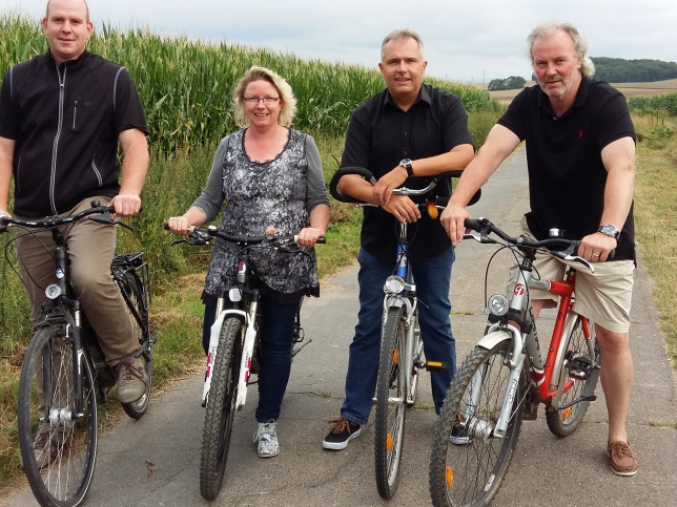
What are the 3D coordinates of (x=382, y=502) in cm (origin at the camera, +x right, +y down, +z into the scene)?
(21, 120, 353)

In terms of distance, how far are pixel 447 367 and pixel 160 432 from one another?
1.74 meters

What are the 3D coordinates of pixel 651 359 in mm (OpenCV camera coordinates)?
(2309, 784, 5484)

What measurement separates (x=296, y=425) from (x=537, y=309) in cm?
159

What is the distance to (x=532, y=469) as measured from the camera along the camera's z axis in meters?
3.87

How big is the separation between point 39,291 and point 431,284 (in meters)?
2.10

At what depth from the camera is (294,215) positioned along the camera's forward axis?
12.9ft

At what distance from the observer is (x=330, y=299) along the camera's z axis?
288 inches

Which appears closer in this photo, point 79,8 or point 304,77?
point 79,8

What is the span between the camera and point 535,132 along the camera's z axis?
12.4 ft

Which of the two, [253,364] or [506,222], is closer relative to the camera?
[253,364]

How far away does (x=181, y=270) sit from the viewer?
753 cm

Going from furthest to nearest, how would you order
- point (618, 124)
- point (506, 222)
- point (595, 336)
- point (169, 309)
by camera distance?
point (506, 222)
point (169, 309)
point (595, 336)
point (618, 124)

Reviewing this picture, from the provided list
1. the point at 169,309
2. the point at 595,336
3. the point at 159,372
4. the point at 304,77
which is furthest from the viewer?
the point at 304,77

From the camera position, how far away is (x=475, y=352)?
3.19 metres

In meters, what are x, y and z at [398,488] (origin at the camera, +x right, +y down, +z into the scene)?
(0.30, 1.17, 3.67)

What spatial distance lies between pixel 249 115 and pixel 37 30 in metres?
7.31

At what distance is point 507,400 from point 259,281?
1.40 m

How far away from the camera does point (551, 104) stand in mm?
3720

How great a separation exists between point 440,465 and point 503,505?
637 millimetres

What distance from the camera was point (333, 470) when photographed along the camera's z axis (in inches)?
152

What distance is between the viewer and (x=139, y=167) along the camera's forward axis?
3830mm

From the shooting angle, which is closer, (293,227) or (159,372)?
(293,227)
